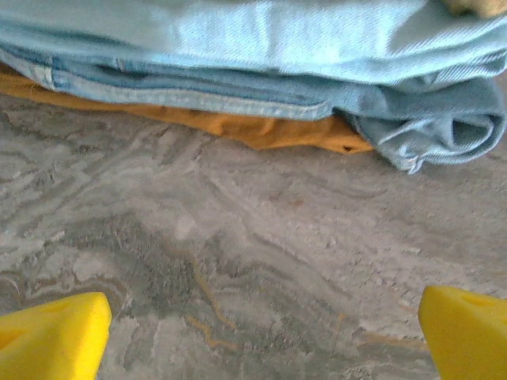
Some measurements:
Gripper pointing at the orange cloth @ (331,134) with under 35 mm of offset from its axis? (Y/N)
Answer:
N
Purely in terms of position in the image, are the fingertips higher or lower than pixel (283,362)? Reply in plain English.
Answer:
In the image, the fingertips appear higher than pixel (283,362).
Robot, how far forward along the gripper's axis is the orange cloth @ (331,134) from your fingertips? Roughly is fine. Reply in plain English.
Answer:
121 mm or so.
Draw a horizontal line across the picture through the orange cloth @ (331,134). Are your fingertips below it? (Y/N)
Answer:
Y.
